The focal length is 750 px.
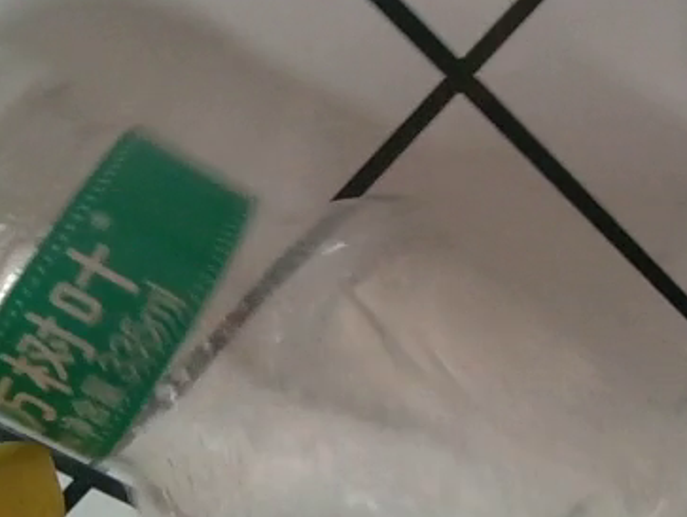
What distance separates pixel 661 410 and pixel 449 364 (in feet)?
0.197

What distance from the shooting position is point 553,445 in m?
0.167

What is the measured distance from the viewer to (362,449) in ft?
0.477

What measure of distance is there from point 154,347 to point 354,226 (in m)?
0.057

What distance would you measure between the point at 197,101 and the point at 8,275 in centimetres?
5.0

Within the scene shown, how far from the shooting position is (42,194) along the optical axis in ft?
0.262

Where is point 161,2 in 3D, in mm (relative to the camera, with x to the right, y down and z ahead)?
(-27, -38, 112)

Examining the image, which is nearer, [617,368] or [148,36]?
[148,36]

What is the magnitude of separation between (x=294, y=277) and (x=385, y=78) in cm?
3.8

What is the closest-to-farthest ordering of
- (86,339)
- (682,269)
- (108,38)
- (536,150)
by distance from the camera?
(86,339) < (108,38) < (536,150) < (682,269)

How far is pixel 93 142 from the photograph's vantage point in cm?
8.7

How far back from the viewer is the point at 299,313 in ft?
0.444

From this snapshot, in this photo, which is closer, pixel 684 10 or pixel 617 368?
pixel 684 10

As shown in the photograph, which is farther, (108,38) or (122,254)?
(108,38)

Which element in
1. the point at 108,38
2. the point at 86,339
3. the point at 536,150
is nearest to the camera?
the point at 86,339

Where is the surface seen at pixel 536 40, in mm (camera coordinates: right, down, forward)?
(34, -38, 126)

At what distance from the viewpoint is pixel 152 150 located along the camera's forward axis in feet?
0.302

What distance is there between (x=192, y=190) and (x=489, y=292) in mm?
75

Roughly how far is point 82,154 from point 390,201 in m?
0.062

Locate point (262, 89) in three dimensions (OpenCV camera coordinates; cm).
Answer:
(-1.3, -2.7, 12.1)

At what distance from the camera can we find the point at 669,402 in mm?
172

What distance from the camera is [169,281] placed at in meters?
0.084

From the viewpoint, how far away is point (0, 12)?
4.25 inches
